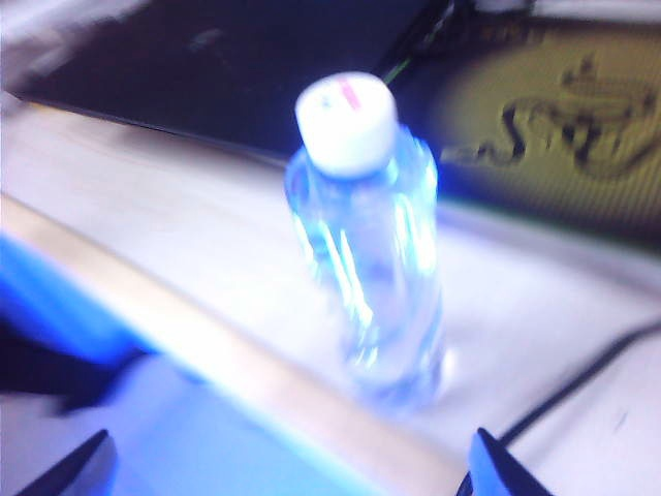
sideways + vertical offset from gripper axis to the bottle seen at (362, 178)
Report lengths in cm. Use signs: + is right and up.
(1.5, 2.3)
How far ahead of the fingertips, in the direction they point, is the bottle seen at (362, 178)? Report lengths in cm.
7.4
